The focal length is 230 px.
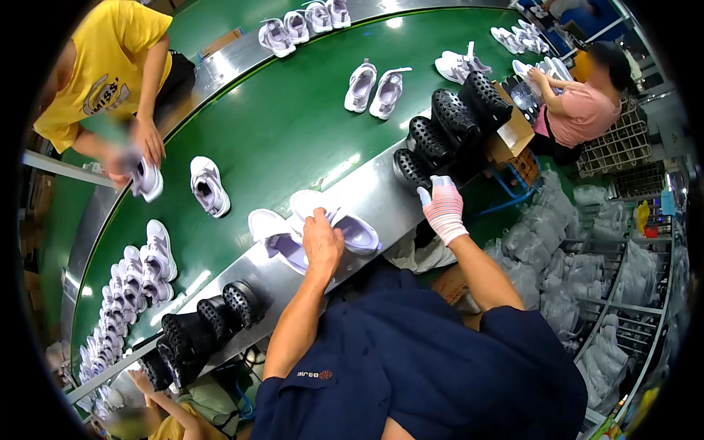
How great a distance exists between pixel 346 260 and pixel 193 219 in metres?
0.519

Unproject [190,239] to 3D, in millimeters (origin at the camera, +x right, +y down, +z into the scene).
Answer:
(-570, 56, 594)

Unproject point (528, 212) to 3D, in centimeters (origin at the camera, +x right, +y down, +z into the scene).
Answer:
(127.8, -7.7, 136.1)

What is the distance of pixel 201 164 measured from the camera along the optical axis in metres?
0.556

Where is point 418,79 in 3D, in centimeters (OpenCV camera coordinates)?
(22.6, -55.7, 72.5)

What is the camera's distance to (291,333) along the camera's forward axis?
1.094 ft

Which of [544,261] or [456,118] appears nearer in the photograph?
[456,118]

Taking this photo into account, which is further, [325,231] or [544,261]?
[544,261]

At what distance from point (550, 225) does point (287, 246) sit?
161.8cm

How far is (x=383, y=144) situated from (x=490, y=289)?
0.552m

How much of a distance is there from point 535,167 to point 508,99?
497 mm

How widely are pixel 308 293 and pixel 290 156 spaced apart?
0.440m

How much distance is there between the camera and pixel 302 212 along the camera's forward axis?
22.12 inches

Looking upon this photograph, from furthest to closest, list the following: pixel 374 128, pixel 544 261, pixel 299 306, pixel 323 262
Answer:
pixel 544 261
pixel 374 128
pixel 323 262
pixel 299 306

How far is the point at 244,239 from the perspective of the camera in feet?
2.001

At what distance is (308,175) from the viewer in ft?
2.166

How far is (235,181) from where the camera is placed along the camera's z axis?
617 millimetres

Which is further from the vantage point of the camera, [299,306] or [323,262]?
[323,262]

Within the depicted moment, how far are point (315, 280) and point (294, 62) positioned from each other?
2.442 ft

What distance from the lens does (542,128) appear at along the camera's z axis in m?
0.739

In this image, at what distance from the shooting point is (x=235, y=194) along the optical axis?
620 millimetres

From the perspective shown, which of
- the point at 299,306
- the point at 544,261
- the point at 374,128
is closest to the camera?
the point at 299,306

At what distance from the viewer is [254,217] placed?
55.0cm
